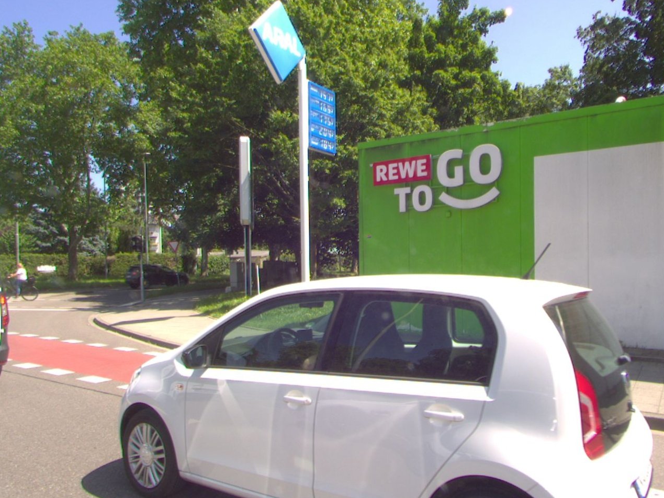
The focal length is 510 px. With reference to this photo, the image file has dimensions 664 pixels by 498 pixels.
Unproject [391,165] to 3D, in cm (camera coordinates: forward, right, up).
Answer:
(1019, 121, 160)

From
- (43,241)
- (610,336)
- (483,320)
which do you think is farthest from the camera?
(43,241)

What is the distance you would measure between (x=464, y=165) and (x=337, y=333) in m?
6.04

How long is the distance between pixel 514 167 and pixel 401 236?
251 cm

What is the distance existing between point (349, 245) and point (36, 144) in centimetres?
2331

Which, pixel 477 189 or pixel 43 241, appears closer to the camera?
pixel 477 189

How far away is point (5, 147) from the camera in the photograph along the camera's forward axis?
130 feet

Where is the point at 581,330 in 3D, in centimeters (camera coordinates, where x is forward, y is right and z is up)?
(244, 123, -38)

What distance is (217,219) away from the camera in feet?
74.5

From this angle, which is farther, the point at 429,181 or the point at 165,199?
the point at 165,199

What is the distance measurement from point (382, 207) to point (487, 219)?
2.24 meters

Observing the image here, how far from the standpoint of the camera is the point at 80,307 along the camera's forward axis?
21514 millimetres

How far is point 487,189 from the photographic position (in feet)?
30.0

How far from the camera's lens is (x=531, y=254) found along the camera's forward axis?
28.3 ft

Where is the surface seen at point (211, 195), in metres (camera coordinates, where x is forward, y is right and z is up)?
(23.00, -5.23, 2.23)

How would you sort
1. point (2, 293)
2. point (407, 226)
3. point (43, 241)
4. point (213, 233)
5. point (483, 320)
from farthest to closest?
1. point (43, 241)
2. point (213, 233)
3. point (407, 226)
4. point (2, 293)
5. point (483, 320)

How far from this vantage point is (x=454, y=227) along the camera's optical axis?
9.51 m

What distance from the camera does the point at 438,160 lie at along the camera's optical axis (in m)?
9.72

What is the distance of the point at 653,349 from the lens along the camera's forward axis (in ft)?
24.7

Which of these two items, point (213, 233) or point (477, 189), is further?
point (213, 233)

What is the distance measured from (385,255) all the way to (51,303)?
18814 mm

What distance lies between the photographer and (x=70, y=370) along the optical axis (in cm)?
805

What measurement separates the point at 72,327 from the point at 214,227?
30.5 feet
